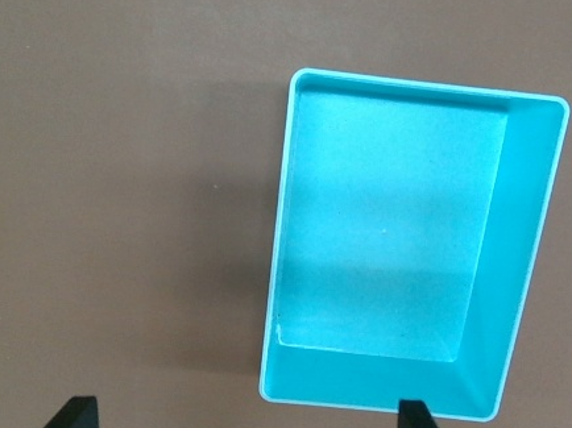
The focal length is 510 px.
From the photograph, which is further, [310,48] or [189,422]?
[189,422]

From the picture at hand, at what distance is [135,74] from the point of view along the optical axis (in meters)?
0.530

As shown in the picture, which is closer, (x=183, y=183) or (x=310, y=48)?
(x=310, y=48)

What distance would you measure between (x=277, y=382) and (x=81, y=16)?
42.6cm

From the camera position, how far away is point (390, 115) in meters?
0.536

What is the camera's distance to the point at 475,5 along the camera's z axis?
1.680ft

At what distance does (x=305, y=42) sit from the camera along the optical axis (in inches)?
20.55

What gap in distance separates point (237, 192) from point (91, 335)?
0.811 feet

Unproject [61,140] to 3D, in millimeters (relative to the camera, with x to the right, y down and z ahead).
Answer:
(-241, -79, 547)

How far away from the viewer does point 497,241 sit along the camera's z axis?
530 millimetres

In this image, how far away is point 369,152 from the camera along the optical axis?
1.790 ft

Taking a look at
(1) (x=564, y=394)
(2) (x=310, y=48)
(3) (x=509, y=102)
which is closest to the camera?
(3) (x=509, y=102)

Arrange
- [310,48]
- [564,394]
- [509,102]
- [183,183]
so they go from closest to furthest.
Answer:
[509,102], [310,48], [183,183], [564,394]

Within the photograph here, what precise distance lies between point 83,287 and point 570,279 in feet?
1.831

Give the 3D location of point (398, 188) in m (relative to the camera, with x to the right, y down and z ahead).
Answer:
(0.122, -0.027, 0.555)

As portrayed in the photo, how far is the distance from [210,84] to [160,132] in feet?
0.241

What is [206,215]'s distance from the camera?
1.852ft

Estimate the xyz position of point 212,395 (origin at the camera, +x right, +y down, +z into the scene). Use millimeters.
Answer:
(-89, 222, 616)

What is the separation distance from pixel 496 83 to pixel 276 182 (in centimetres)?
25.1

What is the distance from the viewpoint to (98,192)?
0.560 m

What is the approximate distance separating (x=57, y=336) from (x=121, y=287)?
0.340 ft

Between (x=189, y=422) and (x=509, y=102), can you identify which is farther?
(x=189, y=422)

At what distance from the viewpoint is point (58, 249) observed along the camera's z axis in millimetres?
575
